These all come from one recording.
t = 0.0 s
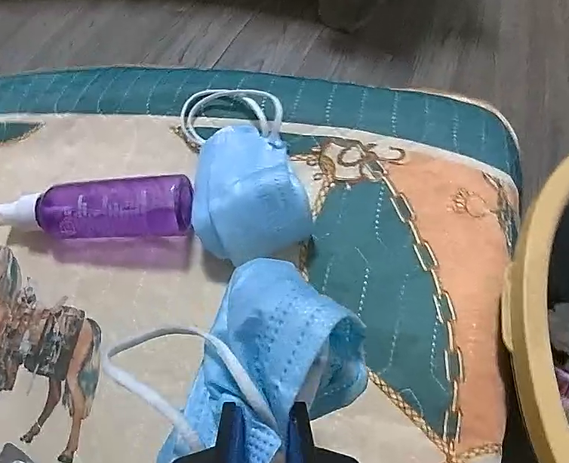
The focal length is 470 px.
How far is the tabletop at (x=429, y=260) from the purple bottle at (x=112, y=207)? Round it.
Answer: 6in
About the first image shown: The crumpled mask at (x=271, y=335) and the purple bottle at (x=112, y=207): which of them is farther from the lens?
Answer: The purple bottle
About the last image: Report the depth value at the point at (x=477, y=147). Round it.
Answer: 10in
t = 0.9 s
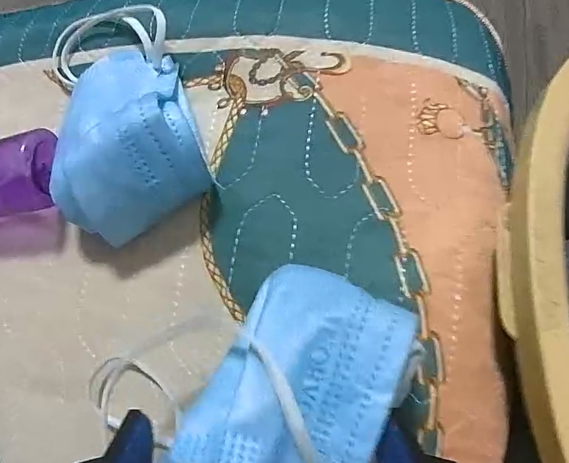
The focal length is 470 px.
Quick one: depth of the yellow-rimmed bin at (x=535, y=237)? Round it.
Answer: 5in
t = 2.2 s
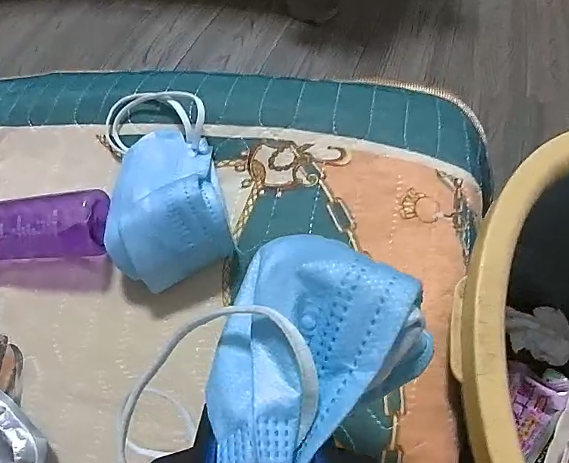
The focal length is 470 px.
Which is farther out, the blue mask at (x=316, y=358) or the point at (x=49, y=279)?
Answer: The point at (x=49, y=279)
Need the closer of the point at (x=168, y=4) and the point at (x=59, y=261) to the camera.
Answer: The point at (x=59, y=261)
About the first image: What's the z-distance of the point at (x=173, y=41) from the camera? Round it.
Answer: 27in
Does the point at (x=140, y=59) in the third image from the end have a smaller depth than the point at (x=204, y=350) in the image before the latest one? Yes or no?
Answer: No
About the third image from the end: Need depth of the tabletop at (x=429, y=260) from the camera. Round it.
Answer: 9in
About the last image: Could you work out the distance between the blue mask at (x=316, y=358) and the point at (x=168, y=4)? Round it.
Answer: 30in
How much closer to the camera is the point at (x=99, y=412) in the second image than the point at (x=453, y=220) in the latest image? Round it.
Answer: 3in
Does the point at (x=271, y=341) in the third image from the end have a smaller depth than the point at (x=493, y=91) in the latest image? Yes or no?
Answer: Yes
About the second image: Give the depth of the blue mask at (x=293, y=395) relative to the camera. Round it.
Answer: 4in
